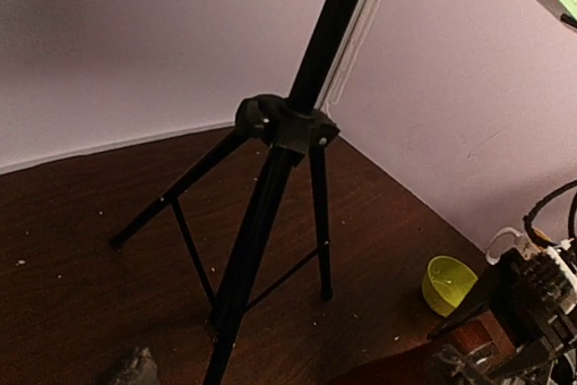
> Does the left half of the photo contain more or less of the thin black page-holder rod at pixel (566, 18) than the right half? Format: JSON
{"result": "less"}
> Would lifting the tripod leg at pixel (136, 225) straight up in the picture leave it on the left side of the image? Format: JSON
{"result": "yes"}
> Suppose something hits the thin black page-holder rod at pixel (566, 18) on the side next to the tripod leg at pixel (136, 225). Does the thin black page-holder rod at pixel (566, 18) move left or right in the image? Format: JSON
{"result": "right"}
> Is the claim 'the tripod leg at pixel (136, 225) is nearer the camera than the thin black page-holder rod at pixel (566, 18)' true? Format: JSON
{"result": "no"}
